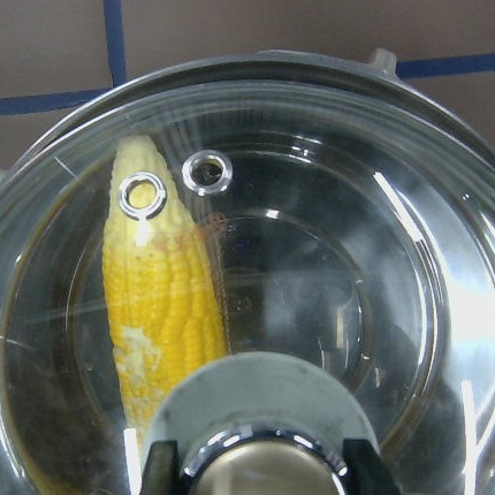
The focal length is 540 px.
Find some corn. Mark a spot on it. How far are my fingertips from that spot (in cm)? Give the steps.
Where the fingertips would meet: pixel (259, 469), depth: about 16.0 cm
Corn: pixel (157, 279), depth: about 20.4 cm
Forward = object depth - fingertip depth = 20.4 - 16.0 = 4.4 cm
Right of the fingertips: about -3.6 cm
Down from the fingertips: about -5.7 cm
Total distance = sqrt(forward^2 + right^2 + down^2) = sqrt(4.4^2 + (-3.6)^2 + (-5.7)^2) = 8.1 cm
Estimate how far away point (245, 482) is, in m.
0.131
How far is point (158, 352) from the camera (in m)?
0.212
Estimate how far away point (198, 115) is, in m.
0.193
